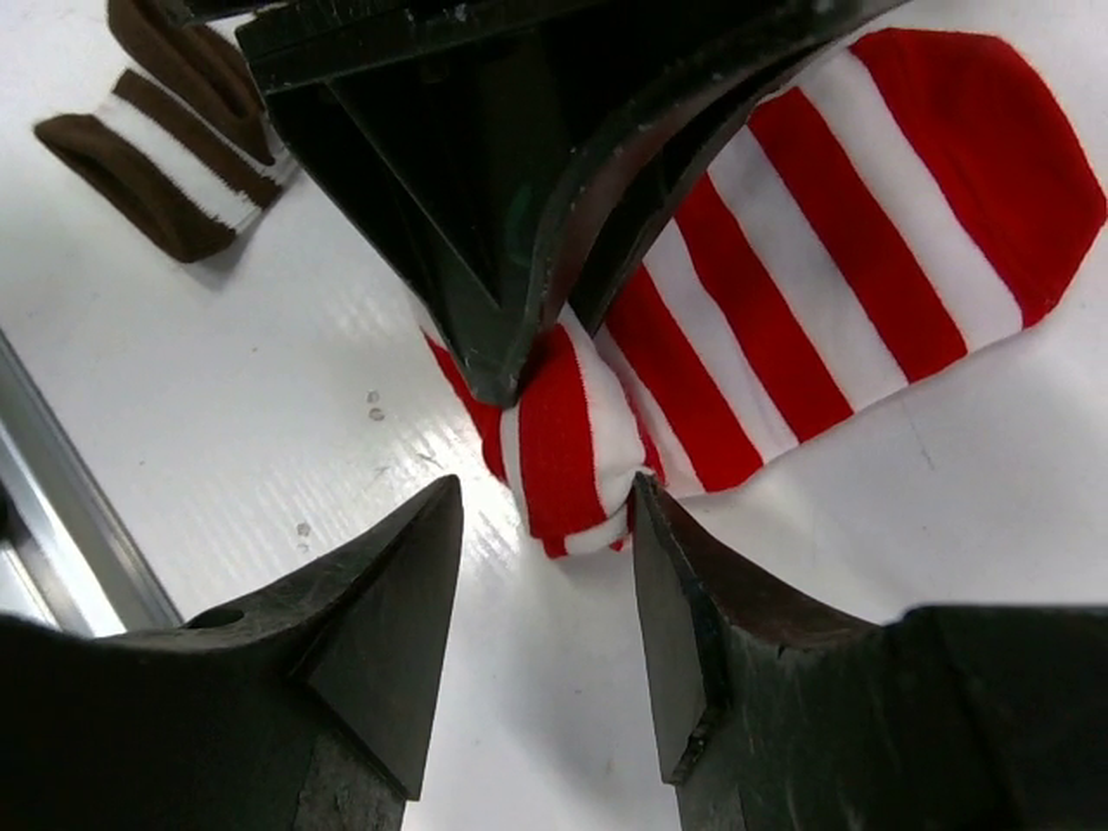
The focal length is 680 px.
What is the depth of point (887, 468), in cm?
17.1
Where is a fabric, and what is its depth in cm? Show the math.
Position in the image: (897, 215)
Edges: (482, 436), (1065, 117)
Size in pixels = √((1065 − 482)² + (436 − 117)²) = 665 px
Physical size ≈ 16.2 cm
Distance = focal length × physical size ÷ size in pixels = 680 × 16.2 ÷ 665 = 16.6 cm
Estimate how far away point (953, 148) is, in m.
0.17
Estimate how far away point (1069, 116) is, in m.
0.17
